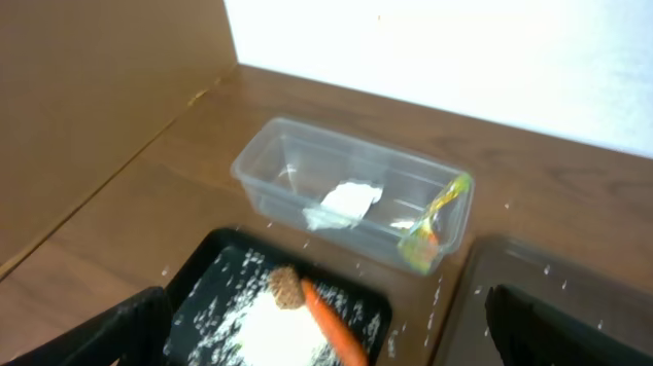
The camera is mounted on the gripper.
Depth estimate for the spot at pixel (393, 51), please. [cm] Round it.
65
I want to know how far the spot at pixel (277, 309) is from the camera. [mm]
431
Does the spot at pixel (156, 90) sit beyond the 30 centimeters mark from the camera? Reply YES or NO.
YES.
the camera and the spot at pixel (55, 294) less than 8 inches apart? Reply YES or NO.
NO.
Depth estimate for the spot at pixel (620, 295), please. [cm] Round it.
43
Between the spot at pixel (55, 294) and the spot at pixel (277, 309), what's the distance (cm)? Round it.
31
